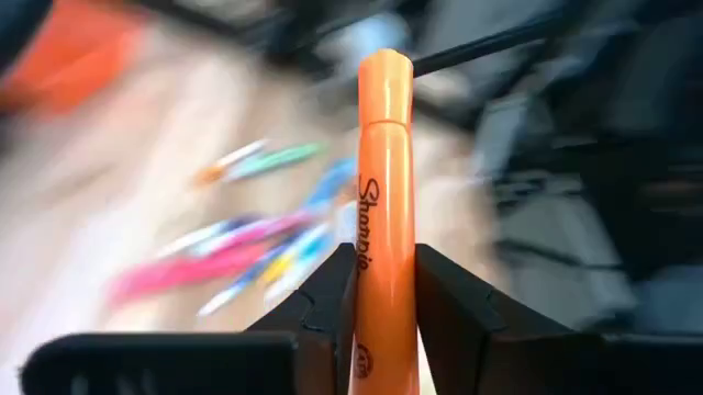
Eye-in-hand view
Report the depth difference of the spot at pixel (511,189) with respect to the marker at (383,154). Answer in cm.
That's about 56.7 cm.

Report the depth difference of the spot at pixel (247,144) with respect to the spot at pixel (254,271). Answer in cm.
That's about 9.2 cm.

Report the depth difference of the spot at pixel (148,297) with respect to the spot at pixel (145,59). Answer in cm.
That's about -15.5 cm.

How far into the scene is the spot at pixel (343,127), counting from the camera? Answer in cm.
Its depth is about 54.6 cm.

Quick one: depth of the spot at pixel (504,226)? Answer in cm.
Around 57.4 cm.

